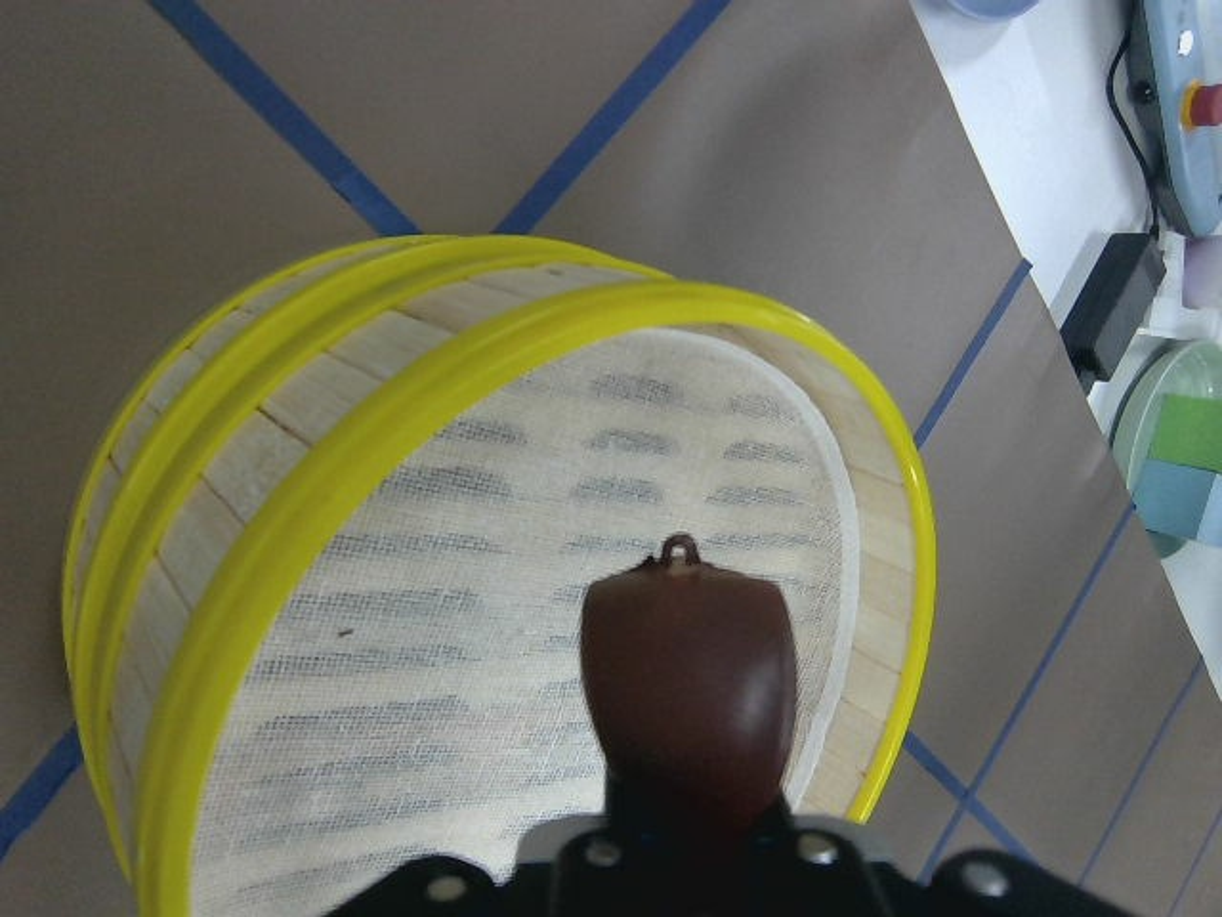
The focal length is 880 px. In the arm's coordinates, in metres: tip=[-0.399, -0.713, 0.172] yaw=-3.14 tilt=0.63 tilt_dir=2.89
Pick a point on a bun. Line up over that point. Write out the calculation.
Bun: at (690, 669)
Where the gripper would land: (491, 631)
Gap right in the image ≈ -0.010 m (as if seen from straight overhead; perspective puts the point's pixel right of the landing spot)
Gap up in the image ≈ 0.030 m (as if seen from straight overhead; perspective puts the point's pixel below the landing spot)
Image right, in the arm's axes = (cos(yaw), sin(yaw)) = (cos(-3.14), sin(-3.14)) = (-1.000, -0.002)
Image up, in the arm's axes = (-sin(yaw), cos(yaw)) = (0.002, -1.000)
Move = gap right × image right + gap up × image up = -0.010 × (-1.000, -0.002) + 0.030 × (0.002, -1.000) = (0.010, -0.030) m
New position = tip + move = (-0.399, -0.713) + (0.010, -0.030) = (-0.389, -0.743) m
Length of the move = √(0.010² + (-0.030)²) = 0.032 m
Lined up to begin with (within 0.02 m)? 0.032 ≥ 0.02, so no
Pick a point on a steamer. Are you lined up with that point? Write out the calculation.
Steamer: at (191, 765)
Where the gripper would land: (491, 631)
Gap right in the image ≈ -0.072 m
Gap up in the image ≈ 0.004 m
Image right, in the arm's axes = (cos(yaw), sin(yaw)) = (cos(-3.14), sin(-3.14)) = (-1.000, -0.002)
Image up, in the arm's axes = (-sin(yaw), cos(yaw)) = (0.002, -1.000)
Move = gap right × image right + gap up × image up = -0.072 × (-1.000, -0.002) + 0.004 × (0.002, -1.000) = (0.072, -0.004) m
New position = tip + move = (-0.399, -0.713) + (0.072, -0.004) = (-0.327, -0.717) m
Length of the move = √(0.072² + (-0.004)²) = 0.072 m
Lined up (within 0.02 m)? 0.072 ≥ 0.02, so no
